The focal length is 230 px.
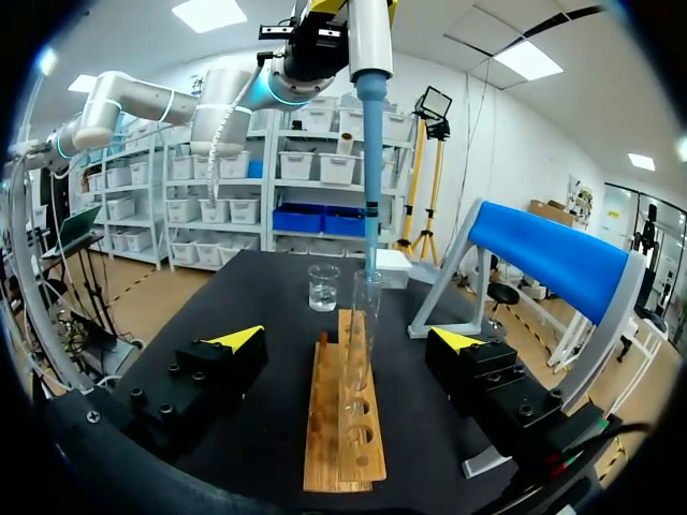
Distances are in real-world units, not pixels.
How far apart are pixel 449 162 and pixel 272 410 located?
8.669 feet

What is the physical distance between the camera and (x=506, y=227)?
249mm

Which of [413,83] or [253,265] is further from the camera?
[413,83]

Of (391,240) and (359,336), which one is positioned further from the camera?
(391,240)

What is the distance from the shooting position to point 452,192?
233.6 cm

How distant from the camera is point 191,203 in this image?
1817mm

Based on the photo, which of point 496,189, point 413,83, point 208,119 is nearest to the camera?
point 208,119

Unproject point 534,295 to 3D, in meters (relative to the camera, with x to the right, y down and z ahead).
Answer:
(2.310, 0.549, 2.074)

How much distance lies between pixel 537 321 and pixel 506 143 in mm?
2203

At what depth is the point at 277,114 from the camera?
1.55m

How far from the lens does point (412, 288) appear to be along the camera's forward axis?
591 millimetres

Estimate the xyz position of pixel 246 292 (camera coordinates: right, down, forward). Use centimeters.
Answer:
(-23.8, 9.5, 48.5)

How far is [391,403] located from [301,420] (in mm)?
121

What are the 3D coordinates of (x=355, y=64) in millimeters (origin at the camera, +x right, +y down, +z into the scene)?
(4, -106, 96)

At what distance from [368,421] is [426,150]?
2492mm

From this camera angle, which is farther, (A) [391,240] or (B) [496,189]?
(B) [496,189]

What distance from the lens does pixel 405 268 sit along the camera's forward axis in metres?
0.56

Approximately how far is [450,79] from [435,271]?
2637 millimetres

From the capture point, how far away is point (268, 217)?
1.83 meters

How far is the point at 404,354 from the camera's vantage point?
0.35 metres

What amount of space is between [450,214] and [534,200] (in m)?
1.43

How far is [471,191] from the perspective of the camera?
2.37m

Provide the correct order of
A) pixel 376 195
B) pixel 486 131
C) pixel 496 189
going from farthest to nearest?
pixel 496 189
pixel 486 131
pixel 376 195
